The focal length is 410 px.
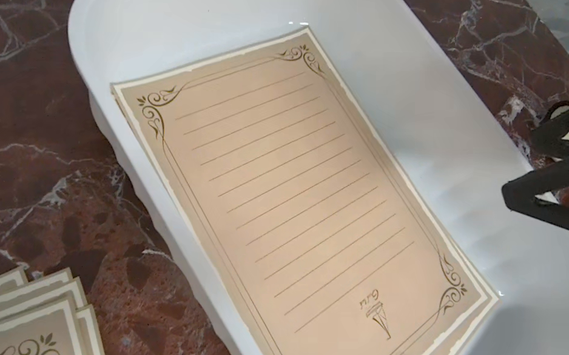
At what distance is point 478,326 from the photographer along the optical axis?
1.044 feet

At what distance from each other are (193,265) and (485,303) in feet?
0.83

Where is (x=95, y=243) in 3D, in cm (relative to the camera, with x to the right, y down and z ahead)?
(-11.1, 3.7, 22.6)

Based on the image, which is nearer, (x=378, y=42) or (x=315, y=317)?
(x=315, y=317)

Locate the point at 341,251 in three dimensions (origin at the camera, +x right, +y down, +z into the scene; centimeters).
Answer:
(3.9, 5.0, 29.5)

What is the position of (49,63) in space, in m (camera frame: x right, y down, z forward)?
(-0.157, -0.071, 0.259)

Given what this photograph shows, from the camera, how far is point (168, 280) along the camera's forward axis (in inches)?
9.27

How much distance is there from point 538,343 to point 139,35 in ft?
1.12

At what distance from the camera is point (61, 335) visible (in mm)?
194

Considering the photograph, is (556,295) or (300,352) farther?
(556,295)

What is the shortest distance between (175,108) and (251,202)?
8.2cm

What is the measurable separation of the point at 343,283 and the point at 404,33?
186 mm

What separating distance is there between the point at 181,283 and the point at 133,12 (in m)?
0.15

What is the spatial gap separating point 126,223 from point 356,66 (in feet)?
0.76

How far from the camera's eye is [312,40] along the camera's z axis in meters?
0.37

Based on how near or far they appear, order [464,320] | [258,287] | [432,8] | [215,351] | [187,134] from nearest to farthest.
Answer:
[215,351] → [258,287] → [187,134] → [464,320] → [432,8]

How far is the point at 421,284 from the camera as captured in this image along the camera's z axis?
0.31 m

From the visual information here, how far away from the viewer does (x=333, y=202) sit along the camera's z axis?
0.31m

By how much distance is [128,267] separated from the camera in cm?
22.8

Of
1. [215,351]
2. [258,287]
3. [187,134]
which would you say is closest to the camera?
[215,351]

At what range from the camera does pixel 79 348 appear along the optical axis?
0.637 ft

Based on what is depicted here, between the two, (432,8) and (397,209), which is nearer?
(397,209)

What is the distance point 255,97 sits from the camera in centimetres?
31.8
